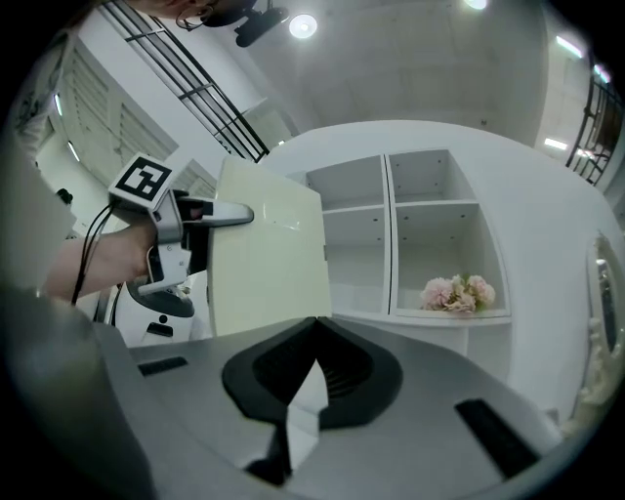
Distance of the point at 286,198 relative to the point at 232,316 (inches)? 8.9 inches
Depth ordering question: the point at 312,157 in front of the point at 286,198 relative to the camera? Return a boolean. false
which one is more distant the point at 268,209 or the point at 402,131 the point at 402,131
What's the distance from my viewpoint to the point at 364,114 (inches)? 105.6 inches
Camera-to-point at 232,316 range (inches)? 6.9 inches
